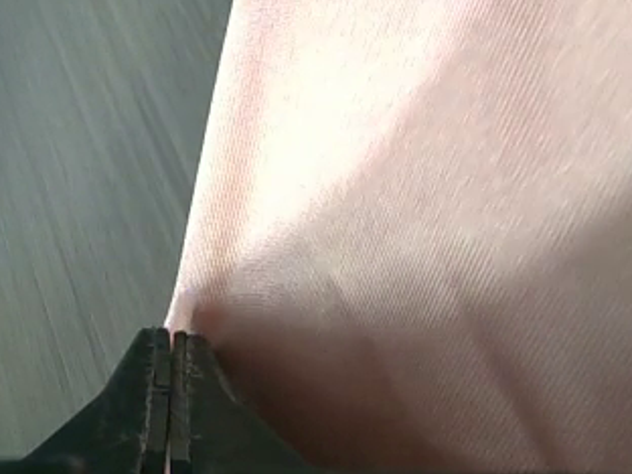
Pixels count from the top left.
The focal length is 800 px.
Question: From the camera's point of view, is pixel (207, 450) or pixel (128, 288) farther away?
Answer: pixel (128, 288)

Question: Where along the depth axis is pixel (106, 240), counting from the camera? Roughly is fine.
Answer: 7 inches

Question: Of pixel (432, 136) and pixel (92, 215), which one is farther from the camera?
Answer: pixel (92, 215)

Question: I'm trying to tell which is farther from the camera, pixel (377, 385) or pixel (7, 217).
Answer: pixel (7, 217)

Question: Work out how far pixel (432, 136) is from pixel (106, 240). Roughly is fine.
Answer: 4 inches

